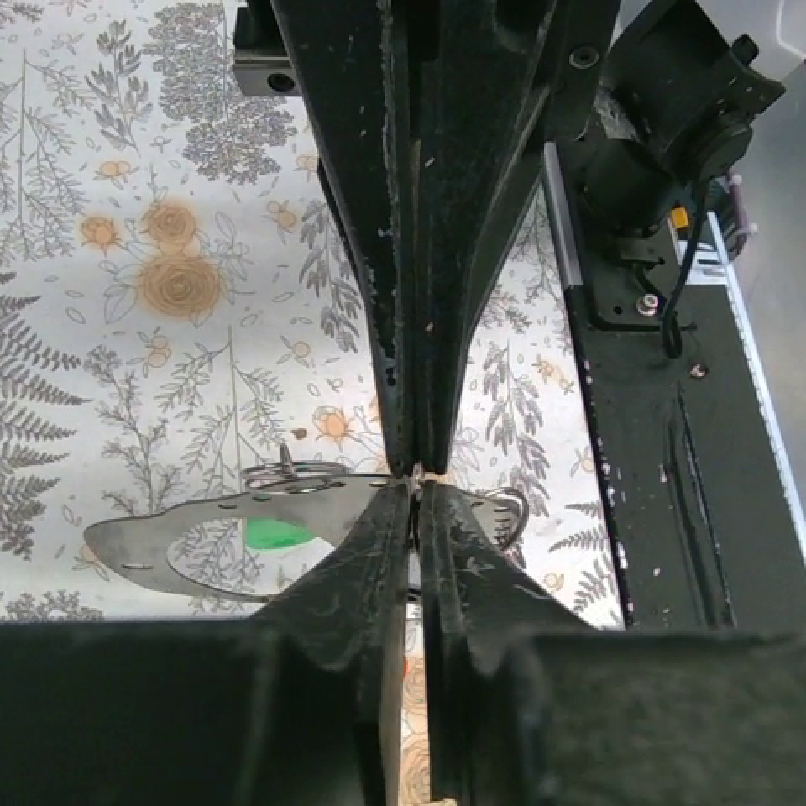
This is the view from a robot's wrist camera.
Operator check: the green tag located at [269, 536] left or right of TCP?
Left.

how far forward must the claw go to be level with the green tag located at [269, 536]
In cm, please.
10.3 centimeters.

